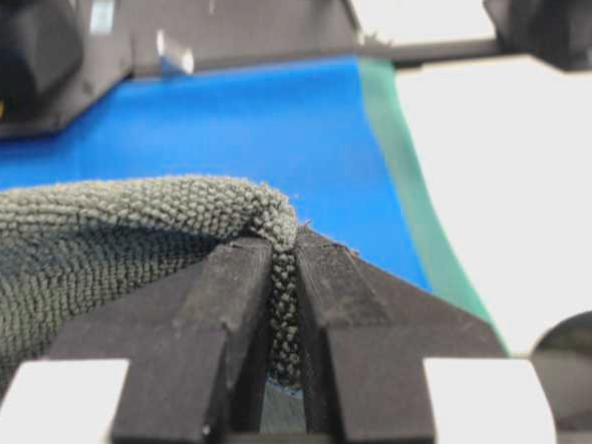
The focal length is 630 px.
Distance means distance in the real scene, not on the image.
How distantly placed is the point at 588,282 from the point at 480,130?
15.8 cm

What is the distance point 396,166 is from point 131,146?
0.701 ft

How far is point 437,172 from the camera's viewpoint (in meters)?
0.524

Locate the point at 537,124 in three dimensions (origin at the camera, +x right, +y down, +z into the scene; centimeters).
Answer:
(21.5, -8.7, 56.9)

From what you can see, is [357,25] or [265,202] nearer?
[265,202]

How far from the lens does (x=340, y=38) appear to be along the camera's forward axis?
0.601 m

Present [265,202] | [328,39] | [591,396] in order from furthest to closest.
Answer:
1. [328,39]
2. [591,396]
3. [265,202]

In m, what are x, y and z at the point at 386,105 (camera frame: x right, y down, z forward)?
(0.079, -0.102, 0.555)

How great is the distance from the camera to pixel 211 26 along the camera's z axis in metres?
0.590

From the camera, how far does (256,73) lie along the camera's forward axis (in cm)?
55.9

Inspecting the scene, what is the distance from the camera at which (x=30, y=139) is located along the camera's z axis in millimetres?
493

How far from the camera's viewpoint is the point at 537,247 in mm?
493

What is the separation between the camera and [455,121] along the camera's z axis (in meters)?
0.560

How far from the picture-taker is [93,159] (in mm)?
489

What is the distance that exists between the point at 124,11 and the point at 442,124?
1.017ft

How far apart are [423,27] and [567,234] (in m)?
0.253

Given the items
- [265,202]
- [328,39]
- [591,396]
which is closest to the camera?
[265,202]

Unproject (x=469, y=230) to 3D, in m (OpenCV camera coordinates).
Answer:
(0.135, 0.007, 0.495)

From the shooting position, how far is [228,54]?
0.572 metres

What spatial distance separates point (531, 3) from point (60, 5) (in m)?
0.426

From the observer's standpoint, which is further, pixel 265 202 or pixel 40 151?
pixel 40 151

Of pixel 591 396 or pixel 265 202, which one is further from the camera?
pixel 591 396

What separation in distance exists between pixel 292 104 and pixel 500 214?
194mm
